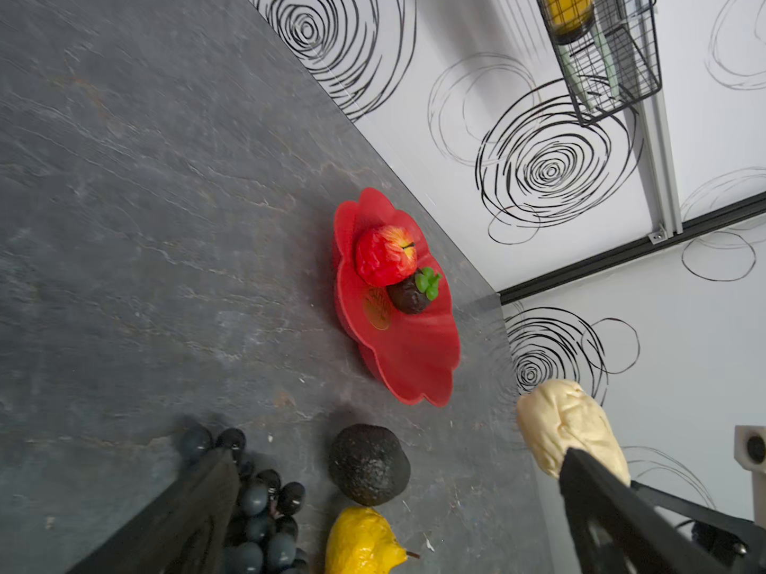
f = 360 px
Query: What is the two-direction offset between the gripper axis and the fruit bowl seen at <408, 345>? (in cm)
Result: Move 1.6 cm to the right and 21.6 cm down.
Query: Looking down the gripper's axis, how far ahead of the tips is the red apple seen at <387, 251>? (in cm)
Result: Approx. 31.0 cm.
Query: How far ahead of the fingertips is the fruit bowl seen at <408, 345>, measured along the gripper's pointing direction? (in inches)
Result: 12.3 in ahead.
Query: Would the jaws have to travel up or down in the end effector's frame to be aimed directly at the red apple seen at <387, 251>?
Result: To aim directly at the red apple seen at <387, 251>, the end effector must shift, in its own frame, down.
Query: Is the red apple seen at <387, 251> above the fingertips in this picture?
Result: Yes.
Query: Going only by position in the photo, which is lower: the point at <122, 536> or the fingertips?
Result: In the photo, the point at <122, 536> appears lower than the fingertips.
